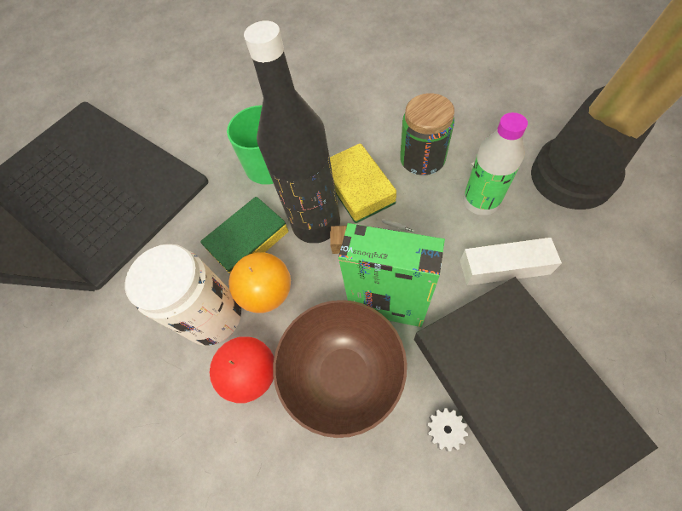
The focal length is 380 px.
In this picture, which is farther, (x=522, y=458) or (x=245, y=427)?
(x=245, y=427)

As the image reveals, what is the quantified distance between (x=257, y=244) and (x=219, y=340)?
0.14m

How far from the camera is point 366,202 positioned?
0.55m

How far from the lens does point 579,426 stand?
0.40 meters

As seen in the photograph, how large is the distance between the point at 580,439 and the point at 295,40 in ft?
2.71

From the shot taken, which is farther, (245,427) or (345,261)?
(245,427)

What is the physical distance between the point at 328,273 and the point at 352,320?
0.09m

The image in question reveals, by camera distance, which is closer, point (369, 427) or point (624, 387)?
point (369, 427)

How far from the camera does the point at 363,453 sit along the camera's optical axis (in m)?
0.44

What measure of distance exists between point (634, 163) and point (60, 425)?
34.84 inches

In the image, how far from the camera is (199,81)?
2.485 ft

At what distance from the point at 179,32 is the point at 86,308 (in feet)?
2.09

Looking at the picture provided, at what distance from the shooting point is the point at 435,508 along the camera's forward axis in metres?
0.41

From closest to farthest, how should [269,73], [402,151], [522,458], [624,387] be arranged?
[269,73], [522,458], [624,387], [402,151]

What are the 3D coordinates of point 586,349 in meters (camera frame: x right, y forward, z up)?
(0.302, 0.466, -0.116)

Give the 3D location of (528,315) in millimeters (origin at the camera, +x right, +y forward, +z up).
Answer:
(225, 454, -72)

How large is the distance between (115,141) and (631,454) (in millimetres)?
863

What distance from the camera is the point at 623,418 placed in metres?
0.40

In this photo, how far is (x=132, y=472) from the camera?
451mm

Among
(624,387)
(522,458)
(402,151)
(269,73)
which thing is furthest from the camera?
(402,151)

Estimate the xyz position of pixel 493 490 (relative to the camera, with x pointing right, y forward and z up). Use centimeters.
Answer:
(16.4, 41.0, -25.4)

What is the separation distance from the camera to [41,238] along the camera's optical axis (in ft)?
1.98

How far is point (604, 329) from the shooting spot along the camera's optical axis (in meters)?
0.47
